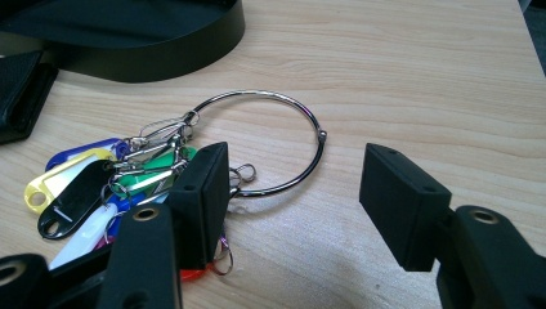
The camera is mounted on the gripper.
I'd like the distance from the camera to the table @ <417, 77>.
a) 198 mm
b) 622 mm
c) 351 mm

a) 198 mm

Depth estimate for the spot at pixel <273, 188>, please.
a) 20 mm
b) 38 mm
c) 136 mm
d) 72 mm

c) 136 mm

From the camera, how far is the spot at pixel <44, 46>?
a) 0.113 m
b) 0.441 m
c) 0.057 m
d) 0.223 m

d) 0.223 m

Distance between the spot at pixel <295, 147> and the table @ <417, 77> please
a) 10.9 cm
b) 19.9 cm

a) 10.9 cm

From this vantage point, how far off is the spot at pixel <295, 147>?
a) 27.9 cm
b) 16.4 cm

b) 16.4 cm

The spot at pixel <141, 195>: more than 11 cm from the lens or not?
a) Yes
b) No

a) Yes

